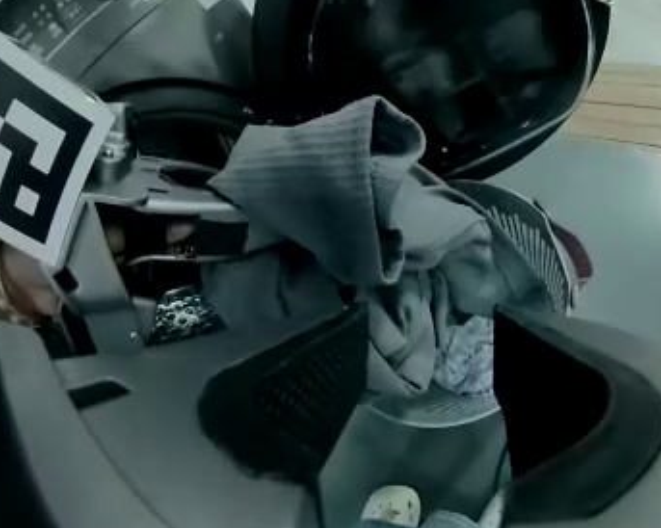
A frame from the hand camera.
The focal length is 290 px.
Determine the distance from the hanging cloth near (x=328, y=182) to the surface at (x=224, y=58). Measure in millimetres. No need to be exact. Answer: 314 mm
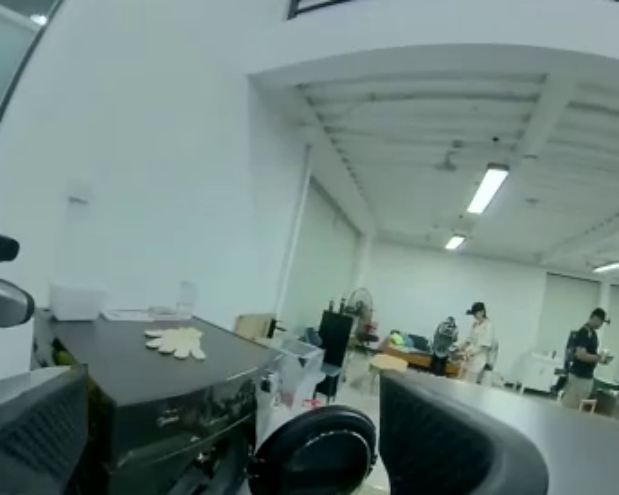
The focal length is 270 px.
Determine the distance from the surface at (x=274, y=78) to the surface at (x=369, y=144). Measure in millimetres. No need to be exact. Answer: 1481 mm
